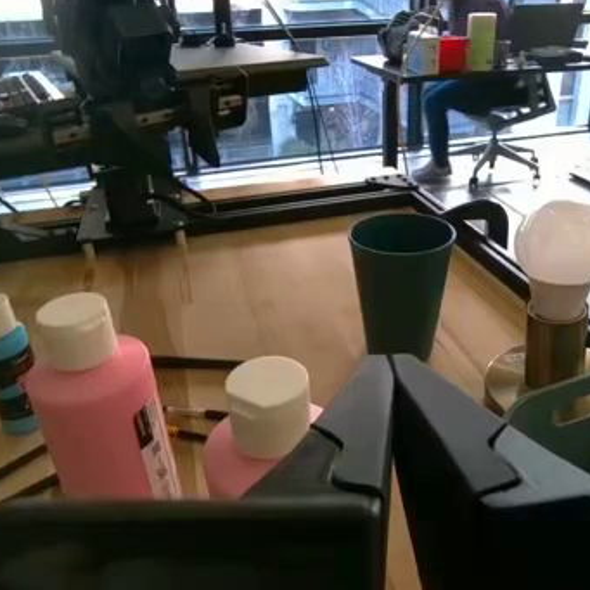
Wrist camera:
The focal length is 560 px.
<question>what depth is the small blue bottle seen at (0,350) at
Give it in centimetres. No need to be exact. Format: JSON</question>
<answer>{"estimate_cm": 36}</answer>
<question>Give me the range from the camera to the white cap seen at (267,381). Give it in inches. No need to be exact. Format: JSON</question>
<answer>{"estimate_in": 7}</answer>
